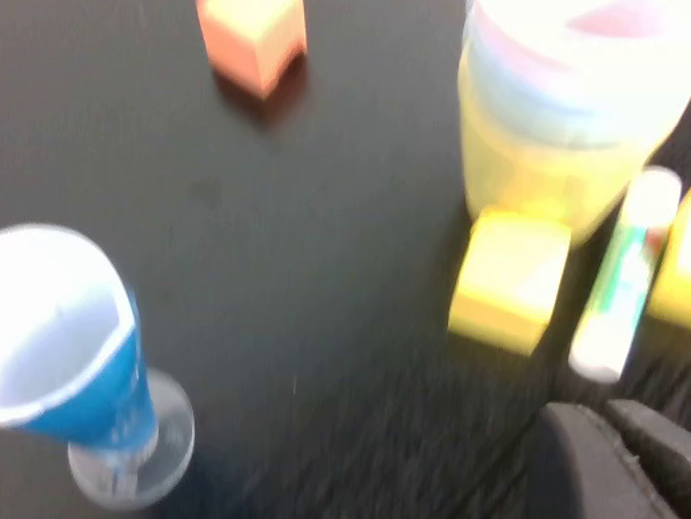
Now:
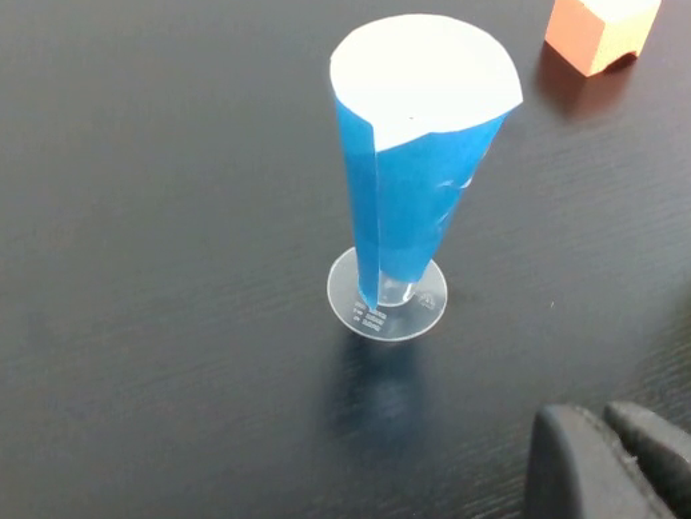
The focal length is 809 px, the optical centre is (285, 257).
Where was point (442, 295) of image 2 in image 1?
[184, 414]
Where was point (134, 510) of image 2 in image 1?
out of view
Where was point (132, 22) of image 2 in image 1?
out of view
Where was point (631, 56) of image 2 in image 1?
[299, 50]
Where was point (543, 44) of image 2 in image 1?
[212, 71]
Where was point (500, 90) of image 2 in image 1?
[114, 299]
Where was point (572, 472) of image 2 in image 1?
on the gripper
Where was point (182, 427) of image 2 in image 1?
out of view
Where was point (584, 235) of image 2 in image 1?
[308, 282]
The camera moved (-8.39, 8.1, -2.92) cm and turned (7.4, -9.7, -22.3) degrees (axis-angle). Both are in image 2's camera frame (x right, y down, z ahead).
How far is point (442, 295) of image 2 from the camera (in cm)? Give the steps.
In image 1: (184, 414)
Lens distortion: small
Without the rotation = (184, 414) rotated by (-7.4, 9.7, 22.3) degrees = (244, 495)
Disparity in y = 495 - 295 = 200 px
Pixels from centre = 495 - 257 = 238 px
Depth = (focal length · move down - pixels from centre · move ahead) / disparity = (809 · 8.1 - 238 · (-2.92)) / 200 = (6552.9 - (-694.96)) / 200 = 7247.86 / 200 = 36.2 cm
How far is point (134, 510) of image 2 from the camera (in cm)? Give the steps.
In image 1: out of view, so can't triangulate
Depth ≈ 30.3 cm
